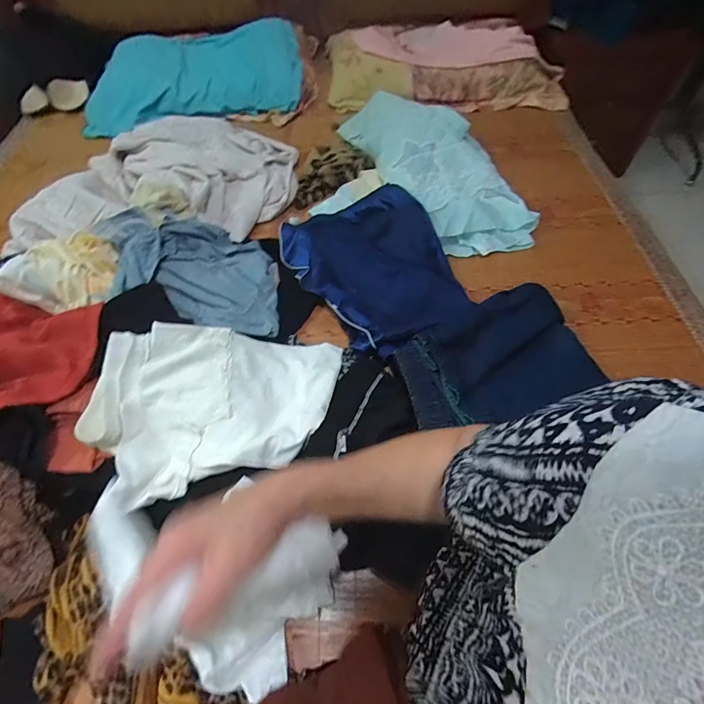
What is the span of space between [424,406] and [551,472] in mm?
408

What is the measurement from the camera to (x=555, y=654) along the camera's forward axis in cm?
19.2

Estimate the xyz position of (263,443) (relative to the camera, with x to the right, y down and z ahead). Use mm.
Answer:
(-126, 130, 547)

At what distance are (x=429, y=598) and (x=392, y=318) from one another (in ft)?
1.506

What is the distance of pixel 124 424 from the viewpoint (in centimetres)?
55.8

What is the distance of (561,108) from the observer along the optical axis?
1.181 m

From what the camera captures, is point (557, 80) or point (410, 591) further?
point (557, 80)

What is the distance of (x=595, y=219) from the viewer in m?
0.929

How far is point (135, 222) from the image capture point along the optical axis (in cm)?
72.6

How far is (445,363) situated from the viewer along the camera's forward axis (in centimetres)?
63.5

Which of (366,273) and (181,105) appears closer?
(366,273)

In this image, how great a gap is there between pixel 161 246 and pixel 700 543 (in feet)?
2.517

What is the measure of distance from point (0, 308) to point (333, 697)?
0.740m

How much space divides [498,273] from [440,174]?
0.276m

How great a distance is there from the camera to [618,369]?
2.345ft

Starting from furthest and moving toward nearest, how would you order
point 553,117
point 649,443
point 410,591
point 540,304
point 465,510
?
point 553,117
point 540,304
point 410,591
point 465,510
point 649,443

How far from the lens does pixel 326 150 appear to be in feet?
3.516

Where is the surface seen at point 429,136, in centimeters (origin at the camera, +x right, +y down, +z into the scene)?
(18.5, -51.2, 91.4)

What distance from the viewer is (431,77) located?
1.146m

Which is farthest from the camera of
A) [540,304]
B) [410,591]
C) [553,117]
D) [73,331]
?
[553,117]

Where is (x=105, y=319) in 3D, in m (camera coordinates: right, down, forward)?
(-0.404, -0.054, 0.631)

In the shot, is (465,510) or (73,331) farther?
(73,331)

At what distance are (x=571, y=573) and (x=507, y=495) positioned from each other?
0.163ft
